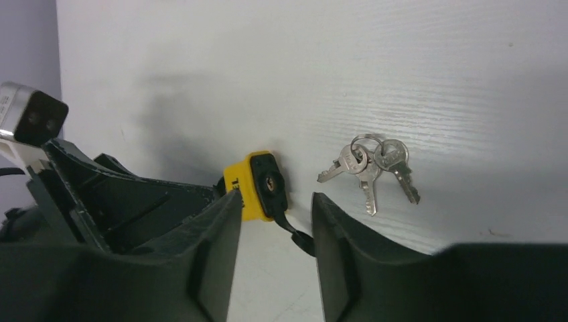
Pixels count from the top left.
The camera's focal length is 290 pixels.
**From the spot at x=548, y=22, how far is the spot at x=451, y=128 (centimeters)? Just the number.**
5.7

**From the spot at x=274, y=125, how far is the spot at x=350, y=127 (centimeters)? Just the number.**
6.0

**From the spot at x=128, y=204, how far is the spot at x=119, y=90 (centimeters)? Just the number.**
20.4

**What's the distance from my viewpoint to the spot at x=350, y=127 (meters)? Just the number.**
0.182

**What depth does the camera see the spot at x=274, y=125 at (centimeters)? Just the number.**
21.7

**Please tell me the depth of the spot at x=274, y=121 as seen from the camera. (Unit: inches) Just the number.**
8.5

